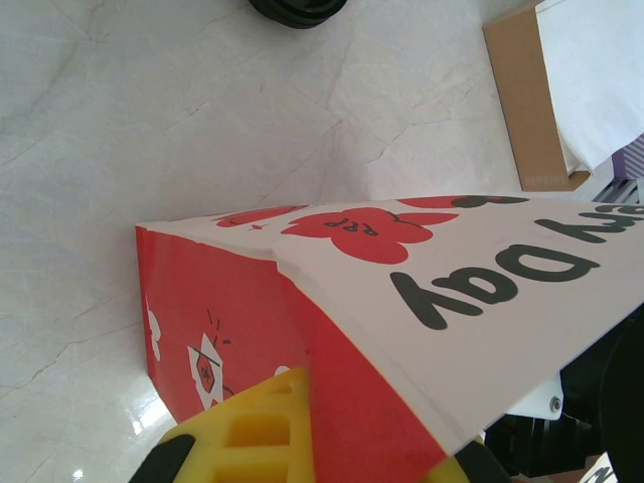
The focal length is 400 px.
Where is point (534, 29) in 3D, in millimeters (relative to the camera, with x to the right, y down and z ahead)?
(218, -213, 391)

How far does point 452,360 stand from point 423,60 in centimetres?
39.1

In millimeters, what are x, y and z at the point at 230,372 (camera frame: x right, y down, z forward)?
(-28, 43, 129)

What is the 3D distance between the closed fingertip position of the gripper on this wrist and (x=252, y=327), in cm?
2.8

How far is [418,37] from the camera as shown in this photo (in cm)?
38.1

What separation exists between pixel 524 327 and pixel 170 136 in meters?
0.258

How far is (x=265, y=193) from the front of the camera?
31.1 centimetres

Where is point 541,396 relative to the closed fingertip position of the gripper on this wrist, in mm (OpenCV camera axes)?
(88, 26, 62)

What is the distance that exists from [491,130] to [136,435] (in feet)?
1.512

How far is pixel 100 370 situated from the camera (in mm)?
259

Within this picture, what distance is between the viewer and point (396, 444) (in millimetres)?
58

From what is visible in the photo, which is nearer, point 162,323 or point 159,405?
point 162,323

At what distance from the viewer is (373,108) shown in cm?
36.0

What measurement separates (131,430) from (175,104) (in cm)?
22.8

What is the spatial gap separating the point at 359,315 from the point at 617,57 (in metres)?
0.617

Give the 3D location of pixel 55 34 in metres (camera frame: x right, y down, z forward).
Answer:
(-0.153, -0.122, 0.230)

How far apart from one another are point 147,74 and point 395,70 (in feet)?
0.732

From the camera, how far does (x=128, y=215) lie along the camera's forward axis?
260 millimetres

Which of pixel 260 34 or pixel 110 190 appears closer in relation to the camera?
pixel 110 190

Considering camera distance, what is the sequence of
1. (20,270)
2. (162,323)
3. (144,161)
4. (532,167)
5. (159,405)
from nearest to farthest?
(162,323) → (20,270) → (144,161) → (159,405) → (532,167)

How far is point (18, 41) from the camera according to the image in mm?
221

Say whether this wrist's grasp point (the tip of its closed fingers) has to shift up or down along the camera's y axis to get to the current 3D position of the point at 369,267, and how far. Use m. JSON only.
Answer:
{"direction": "up", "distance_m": 0.029}

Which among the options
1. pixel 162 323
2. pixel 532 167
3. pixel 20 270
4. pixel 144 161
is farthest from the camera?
pixel 532 167

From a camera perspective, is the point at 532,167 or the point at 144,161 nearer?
the point at 144,161

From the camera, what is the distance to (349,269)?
95mm

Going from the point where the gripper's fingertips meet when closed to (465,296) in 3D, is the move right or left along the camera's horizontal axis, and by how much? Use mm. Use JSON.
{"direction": "right", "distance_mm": 29}

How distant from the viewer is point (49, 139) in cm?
23.3
